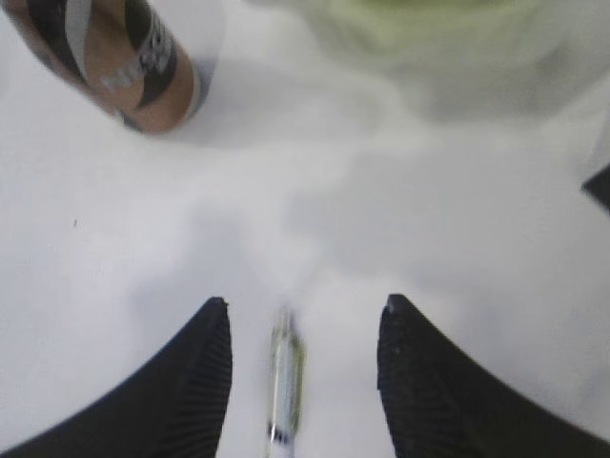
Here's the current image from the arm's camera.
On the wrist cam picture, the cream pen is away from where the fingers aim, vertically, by nine centimetres down.
